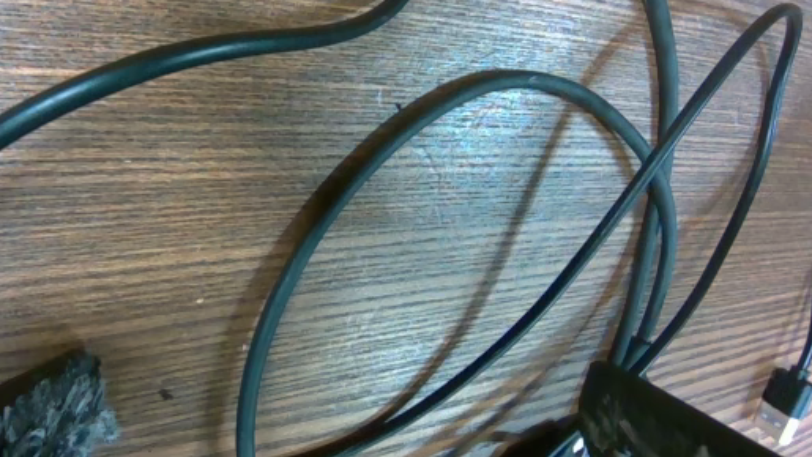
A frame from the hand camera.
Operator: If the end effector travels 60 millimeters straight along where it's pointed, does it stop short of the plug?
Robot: yes
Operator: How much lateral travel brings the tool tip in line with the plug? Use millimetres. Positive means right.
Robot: +192
